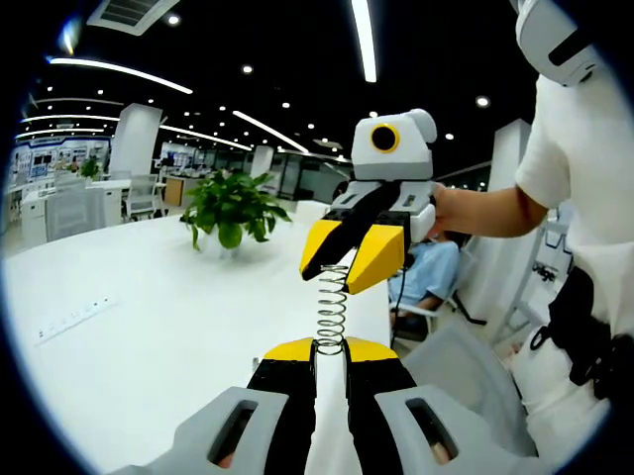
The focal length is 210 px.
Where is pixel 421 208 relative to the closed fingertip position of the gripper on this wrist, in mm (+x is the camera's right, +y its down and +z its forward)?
(66, -81, 23)

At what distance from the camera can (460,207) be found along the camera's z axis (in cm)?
23.5

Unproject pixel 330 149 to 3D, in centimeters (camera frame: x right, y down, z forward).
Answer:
(14.9, -262.0, 568.3)

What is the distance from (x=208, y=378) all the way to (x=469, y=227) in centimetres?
44.9

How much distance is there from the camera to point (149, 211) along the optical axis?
84.57 inches

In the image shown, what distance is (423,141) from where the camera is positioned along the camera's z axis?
159mm

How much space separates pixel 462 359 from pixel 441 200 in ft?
0.819

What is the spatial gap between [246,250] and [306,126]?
535.5cm

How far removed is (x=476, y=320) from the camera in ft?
6.380

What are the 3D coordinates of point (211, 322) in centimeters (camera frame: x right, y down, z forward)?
(-23.4, 16.9, 36.3)

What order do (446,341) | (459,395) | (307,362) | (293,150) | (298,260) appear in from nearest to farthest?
(307,362) → (459,395) → (446,341) → (298,260) → (293,150)

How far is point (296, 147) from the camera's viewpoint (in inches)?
221.70

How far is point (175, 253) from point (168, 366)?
0.479 metres

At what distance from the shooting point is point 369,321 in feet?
1.656

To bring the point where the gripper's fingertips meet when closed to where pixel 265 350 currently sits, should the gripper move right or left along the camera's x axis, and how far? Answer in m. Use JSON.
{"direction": "left", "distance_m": 0.113}

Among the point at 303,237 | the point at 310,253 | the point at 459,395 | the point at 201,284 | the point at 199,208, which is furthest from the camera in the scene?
the point at 303,237

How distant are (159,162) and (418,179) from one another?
6.825 metres

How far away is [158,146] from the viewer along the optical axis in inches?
162.06

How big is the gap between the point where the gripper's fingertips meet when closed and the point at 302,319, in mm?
372

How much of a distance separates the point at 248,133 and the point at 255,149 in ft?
1.999

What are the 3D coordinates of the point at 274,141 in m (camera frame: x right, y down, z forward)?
(-1.484, -2.933, 5.577)

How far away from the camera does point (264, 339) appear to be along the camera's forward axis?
0.365 m

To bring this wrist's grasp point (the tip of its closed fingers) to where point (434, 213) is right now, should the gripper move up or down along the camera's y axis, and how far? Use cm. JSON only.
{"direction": "up", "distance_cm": 8.0}

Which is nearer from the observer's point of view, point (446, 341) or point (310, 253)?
point (310, 253)

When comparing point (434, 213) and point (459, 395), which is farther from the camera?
point (459, 395)

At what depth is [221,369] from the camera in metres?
0.263
